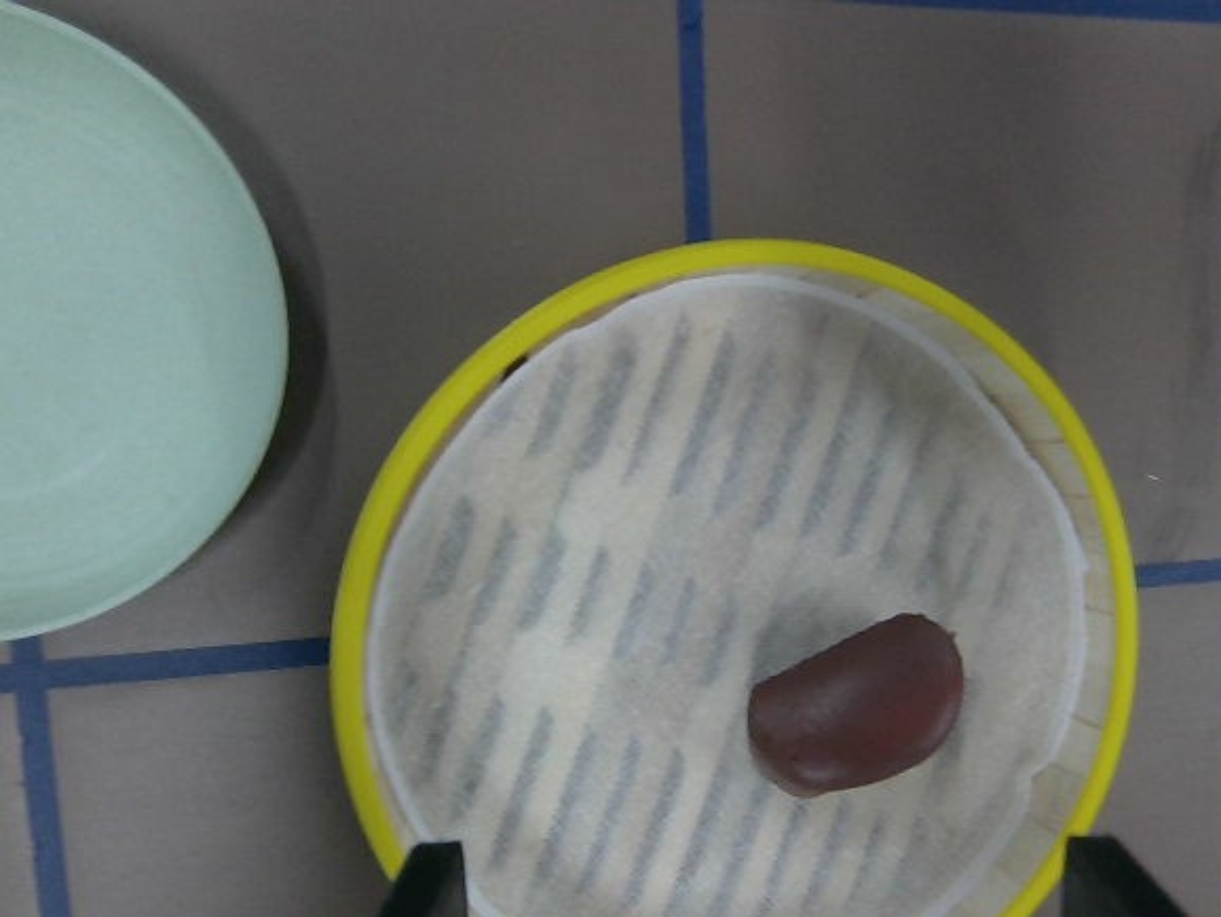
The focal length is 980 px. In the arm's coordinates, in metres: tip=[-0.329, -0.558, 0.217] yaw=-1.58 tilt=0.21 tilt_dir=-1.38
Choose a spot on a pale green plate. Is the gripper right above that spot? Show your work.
Pale green plate: at (142, 307)
Going straight down, the gripper lands at: (634, 680)
Gap right in the image: about -0.152 m
Gap up in the image: about 0.117 m
Image right, in the arm's axes = (cos(yaw), sin(yaw)) = (cos(-1.58), sin(-1.58)) = (-0.009, -1.000)
Image up, in the arm's axes = (-sin(yaw), cos(yaw)) = (1.000, -0.009)
Move = gap right * image right + gap up * image up = -0.152 * (-0.009, -1.000) + 0.117 * (1.000, -0.009) = (0.118, 0.151) m
Goal = tip + move = (-0.329, -0.558) + (0.118, 0.151) = (-0.211, -0.407) m
Distance to move = sqrt(0.118^2 + 0.151^2) = 0.192 m
Lined up (within 0.02 m)? 0.192 >= 0.02, so no
